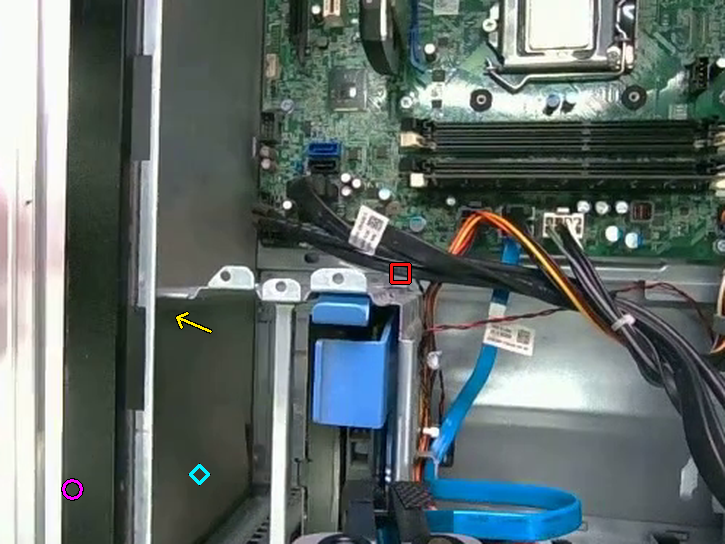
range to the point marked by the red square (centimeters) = 25.4
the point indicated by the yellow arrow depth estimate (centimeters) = 23.2
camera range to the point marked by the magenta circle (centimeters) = 17.2
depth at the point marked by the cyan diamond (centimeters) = 25.2
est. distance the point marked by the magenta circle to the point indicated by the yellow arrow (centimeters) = 7.8
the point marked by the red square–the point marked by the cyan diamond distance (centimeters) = 12.6
